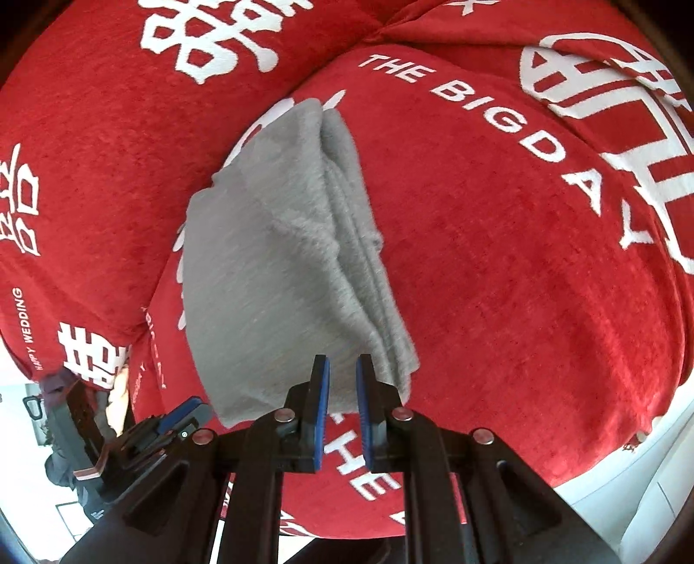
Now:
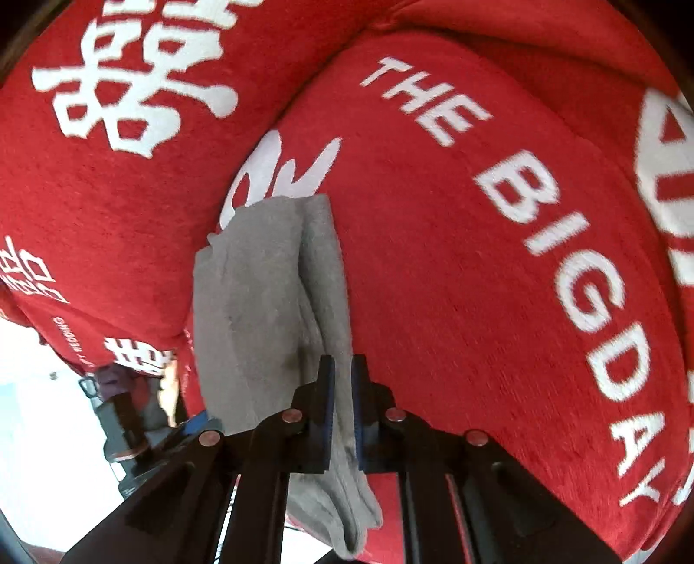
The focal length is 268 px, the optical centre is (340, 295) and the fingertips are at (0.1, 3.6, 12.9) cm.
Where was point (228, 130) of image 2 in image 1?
[262, 83]
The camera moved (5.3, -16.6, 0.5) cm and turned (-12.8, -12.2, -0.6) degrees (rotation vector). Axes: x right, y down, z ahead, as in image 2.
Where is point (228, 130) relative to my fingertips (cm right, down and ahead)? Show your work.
In image 1: (262, 83)
Lens distortion: too large to triangulate
Depth ≈ 19.4 cm
Right of the camera ≈ -10.2 cm
Down from the camera ≈ -15.0 cm
Offset = (right, down, depth) − fingertips = (-10.2, -15.0, 19.4) − (0.1, 3.6, 12.9) = (-10.3, -18.6, 6.5) cm
Would closing now pinch that exact spot? no
